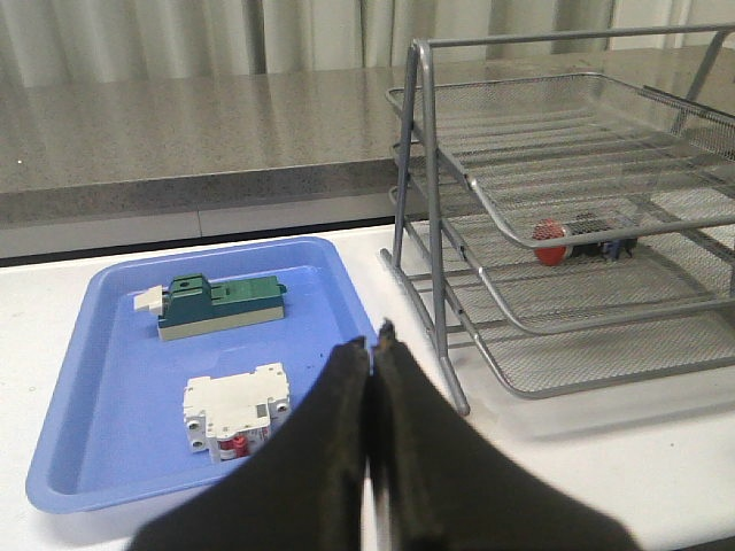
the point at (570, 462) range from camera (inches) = 16.3
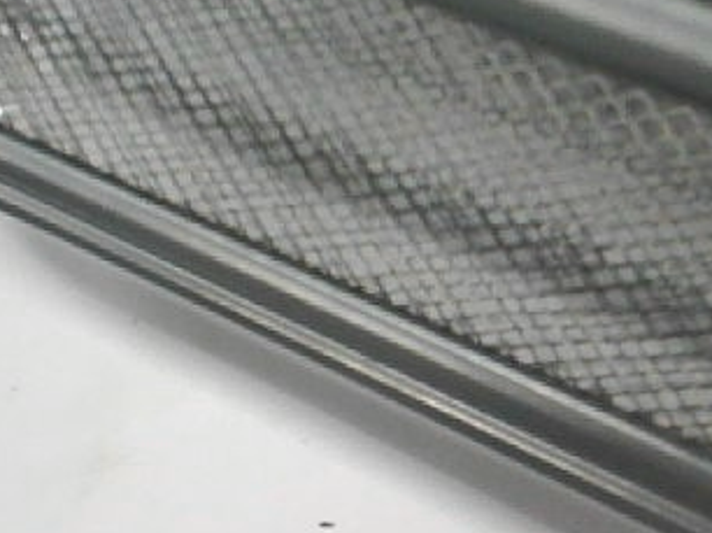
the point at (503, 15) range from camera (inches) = 5.5
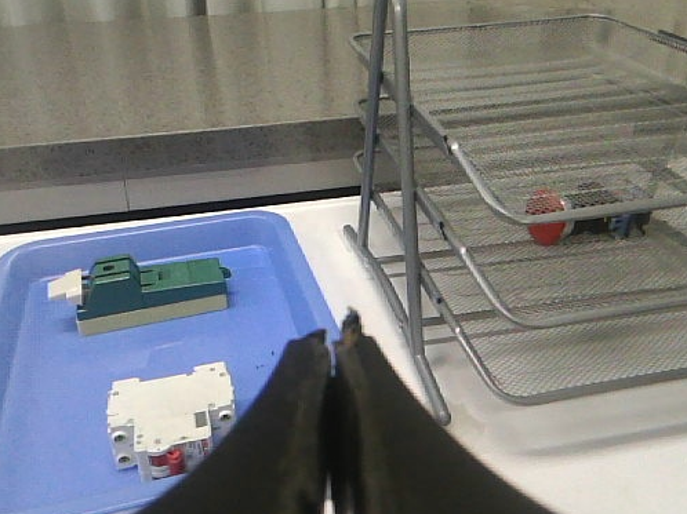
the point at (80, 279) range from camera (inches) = 21.4
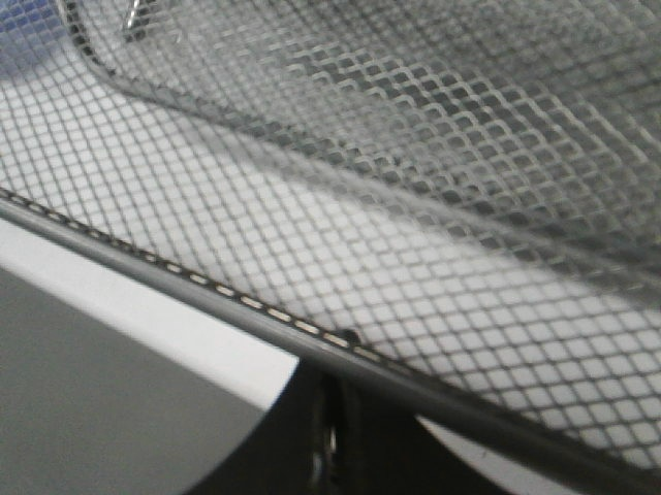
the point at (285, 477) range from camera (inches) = 2.5
